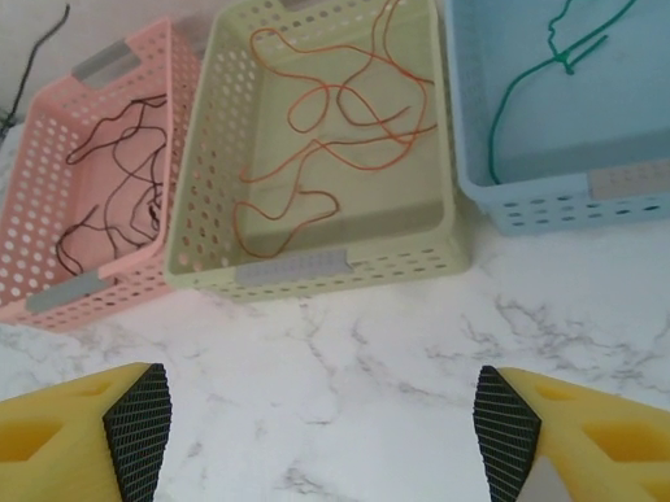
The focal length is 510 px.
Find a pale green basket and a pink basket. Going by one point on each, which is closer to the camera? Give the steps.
Pale green basket: pixel (243, 112), depth ≈ 50.0 cm
Pink basket: pixel (101, 295), depth ≈ 44.0 cm
Comparison: 44.0 < 50.0
Closer: pink basket
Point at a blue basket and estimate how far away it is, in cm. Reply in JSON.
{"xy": [626, 139], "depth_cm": 33.9}
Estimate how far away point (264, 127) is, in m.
0.507
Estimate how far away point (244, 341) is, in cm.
40.6
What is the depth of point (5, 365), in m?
0.524
